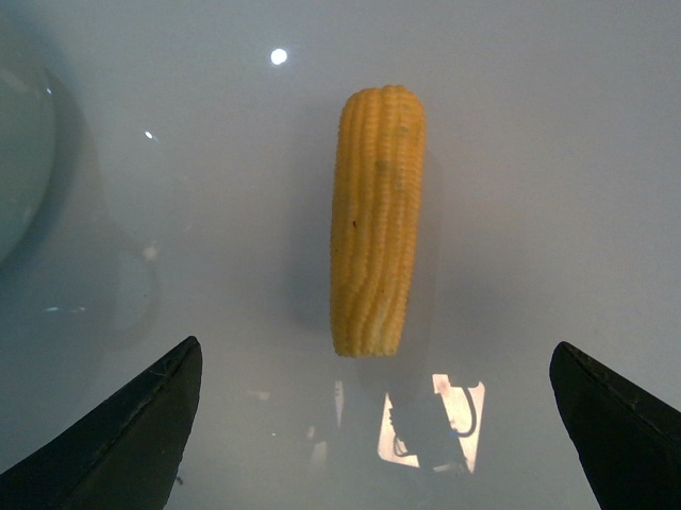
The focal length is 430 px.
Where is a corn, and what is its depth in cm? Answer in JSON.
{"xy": [381, 132], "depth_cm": 21.4}
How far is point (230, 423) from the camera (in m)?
0.271
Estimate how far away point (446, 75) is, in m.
0.287
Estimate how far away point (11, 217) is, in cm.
28.0
